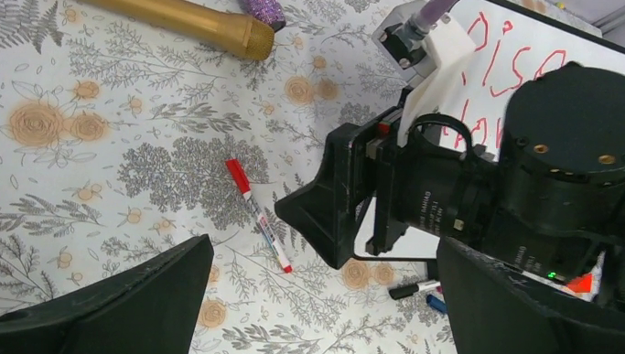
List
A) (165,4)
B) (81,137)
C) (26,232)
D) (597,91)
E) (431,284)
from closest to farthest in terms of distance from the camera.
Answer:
(597,91) → (26,232) → (81,137) → (165,4) → (431,284)

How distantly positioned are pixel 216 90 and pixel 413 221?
30.3 centimetres

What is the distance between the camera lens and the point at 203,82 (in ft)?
1.49

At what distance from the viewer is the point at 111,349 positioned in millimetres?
80

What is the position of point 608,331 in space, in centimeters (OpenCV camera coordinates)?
(4.7, 2.4, 5.8)

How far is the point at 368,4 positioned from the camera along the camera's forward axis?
23.31 inches

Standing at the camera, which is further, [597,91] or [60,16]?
[60,16]

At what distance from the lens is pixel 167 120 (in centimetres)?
42.7

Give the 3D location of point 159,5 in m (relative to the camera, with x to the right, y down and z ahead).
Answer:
(-0.159, -0.178, 0.422)

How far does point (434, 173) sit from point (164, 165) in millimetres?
289

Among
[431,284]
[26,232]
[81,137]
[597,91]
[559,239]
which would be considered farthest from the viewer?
[431,284]

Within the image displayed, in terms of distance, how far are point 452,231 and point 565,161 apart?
0.299ft

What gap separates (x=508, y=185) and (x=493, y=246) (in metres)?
0.05

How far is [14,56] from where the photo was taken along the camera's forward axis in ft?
1.26

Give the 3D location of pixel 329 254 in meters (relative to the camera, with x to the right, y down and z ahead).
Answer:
(0.012, 0.055, 0.273)

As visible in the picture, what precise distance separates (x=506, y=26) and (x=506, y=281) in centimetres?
32.6

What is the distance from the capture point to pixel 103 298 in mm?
86

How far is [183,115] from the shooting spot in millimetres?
435

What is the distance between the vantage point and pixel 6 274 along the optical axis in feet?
1.11

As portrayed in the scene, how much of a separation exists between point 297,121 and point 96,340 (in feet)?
1.41

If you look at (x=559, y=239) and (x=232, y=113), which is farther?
(x=232, y=113)

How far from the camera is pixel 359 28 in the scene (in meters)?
0.57

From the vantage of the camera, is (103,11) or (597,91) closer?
(597,91)
